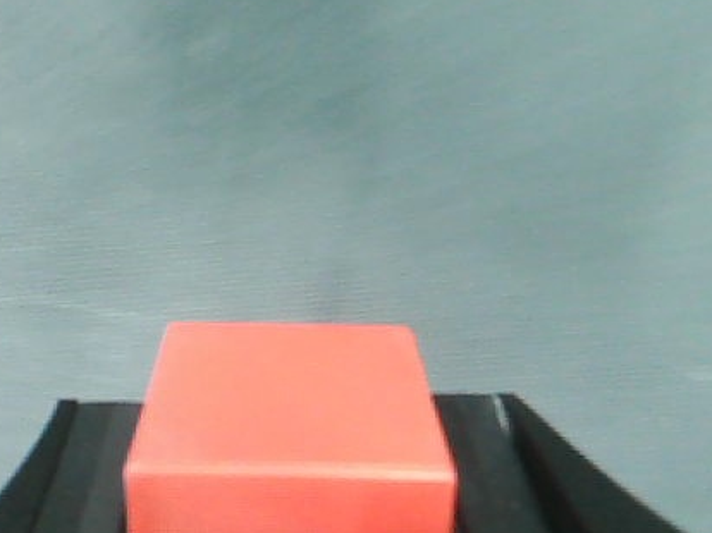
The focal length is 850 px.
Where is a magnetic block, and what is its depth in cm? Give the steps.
Location: (293, 501)
Endpoints: (126, 493), (456, 493)
Size in pixels = 456 − 126 = 330 px
Real size ≈ 3.6 cm
Depth = focal length × real size / size in pixels = 850 × 3.6 / 330 = 9.3 cm
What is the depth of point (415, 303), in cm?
22.1
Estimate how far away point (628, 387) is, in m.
0.222
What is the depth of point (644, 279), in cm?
21.9
